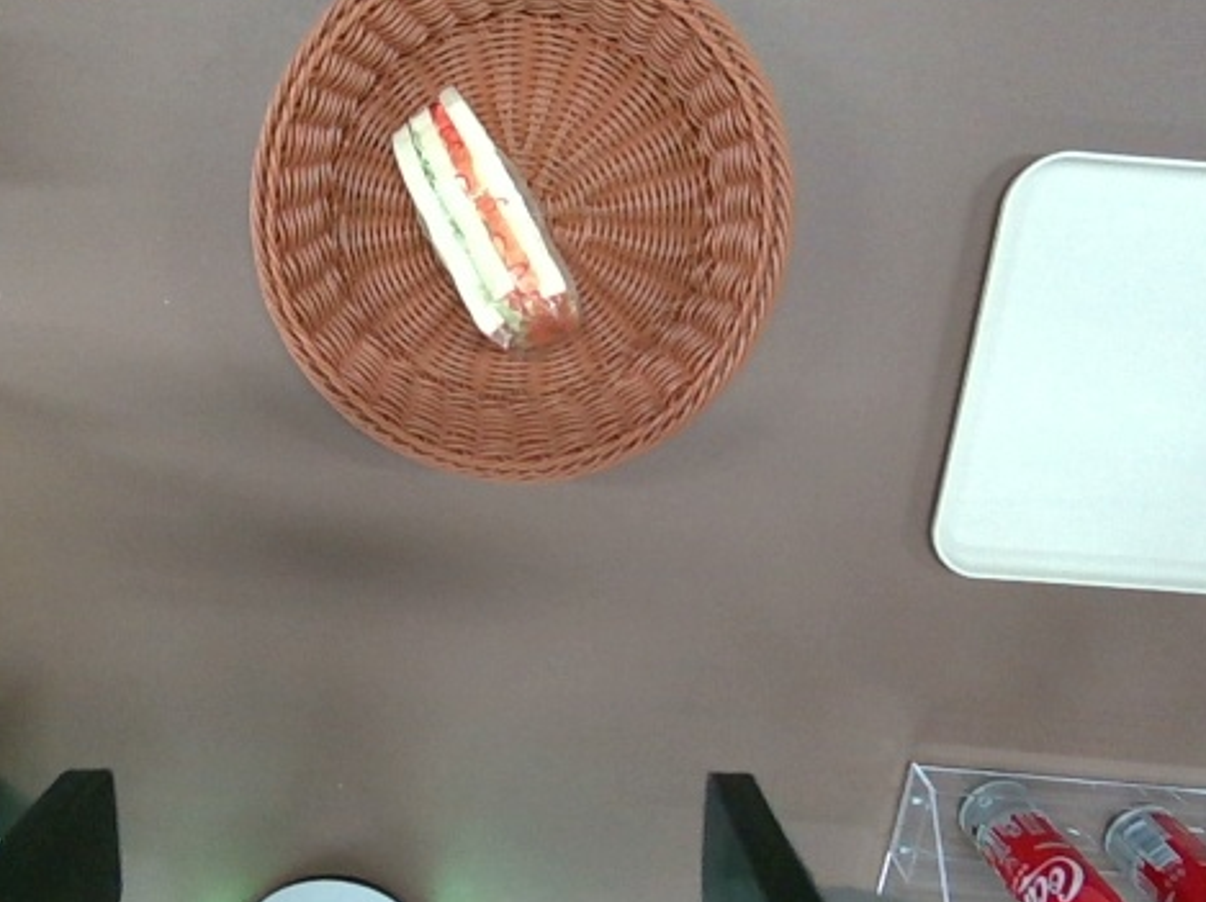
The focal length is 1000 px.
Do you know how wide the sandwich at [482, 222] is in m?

0.053

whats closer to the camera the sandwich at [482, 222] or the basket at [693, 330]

sandwich

